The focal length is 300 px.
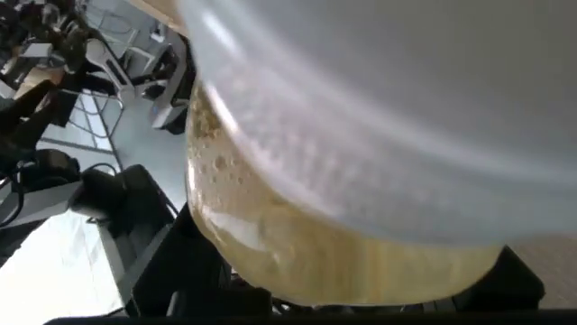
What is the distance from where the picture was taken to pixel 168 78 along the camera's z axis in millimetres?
1933

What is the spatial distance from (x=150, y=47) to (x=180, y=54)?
35.11 inches

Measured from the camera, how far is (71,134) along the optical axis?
2.756 meters

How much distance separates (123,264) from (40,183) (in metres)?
0.193

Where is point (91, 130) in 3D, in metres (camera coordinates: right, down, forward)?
(-1.947, -0.307, 2.912)

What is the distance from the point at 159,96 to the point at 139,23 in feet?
4.598

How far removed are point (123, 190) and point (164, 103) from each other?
1455 millimetres

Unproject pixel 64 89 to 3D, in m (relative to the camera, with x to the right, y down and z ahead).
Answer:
(-1.872, -0.599, 2.457)

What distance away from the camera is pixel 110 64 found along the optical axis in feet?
5.540

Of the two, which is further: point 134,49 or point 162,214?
point 134,49

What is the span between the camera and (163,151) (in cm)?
221.3

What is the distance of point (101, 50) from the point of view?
162.0 cm

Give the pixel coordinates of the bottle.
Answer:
(361, 181)

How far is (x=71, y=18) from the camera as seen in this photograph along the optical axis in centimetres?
157.7

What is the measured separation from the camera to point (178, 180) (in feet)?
6.577

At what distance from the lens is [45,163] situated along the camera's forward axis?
0.503 metres

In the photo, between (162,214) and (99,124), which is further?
(99,124)
